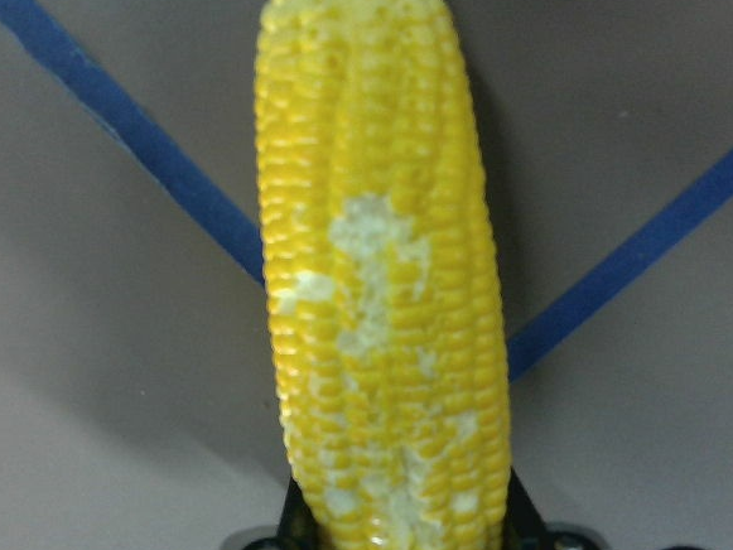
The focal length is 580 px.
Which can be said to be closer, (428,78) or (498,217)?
(428,78)

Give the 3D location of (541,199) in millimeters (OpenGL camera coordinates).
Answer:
(47, 20, -159)

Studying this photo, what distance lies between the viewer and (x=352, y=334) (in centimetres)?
11.5

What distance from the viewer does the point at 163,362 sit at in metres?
0.16

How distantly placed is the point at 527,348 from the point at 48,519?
151 millimetres

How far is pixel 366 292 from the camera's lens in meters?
0.11

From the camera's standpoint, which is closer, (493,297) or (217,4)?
(493,297)

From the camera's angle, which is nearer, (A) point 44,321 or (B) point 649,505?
(A) point 44,321

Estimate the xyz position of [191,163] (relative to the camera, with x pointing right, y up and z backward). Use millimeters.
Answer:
(-46, 29, -153)

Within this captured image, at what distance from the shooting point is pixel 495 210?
0.16 m

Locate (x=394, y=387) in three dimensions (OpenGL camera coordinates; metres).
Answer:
(0.006, -0.023, -0.116)

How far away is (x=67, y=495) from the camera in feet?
0.56

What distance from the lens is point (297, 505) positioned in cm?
12.7

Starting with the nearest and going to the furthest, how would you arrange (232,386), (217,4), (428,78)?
(428,78), (217,4), (232,386)

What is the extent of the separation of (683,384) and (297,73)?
0.14 metres

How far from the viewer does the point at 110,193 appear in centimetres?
15.3

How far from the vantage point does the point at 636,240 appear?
0.16 m

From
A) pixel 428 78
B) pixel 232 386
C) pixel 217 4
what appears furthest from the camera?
pixel 232 386

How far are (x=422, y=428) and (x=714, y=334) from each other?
10.3 cm

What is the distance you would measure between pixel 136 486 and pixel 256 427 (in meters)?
0.04

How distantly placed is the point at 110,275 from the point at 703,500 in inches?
7.41

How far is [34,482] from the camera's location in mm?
170

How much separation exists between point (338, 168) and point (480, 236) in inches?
1.26
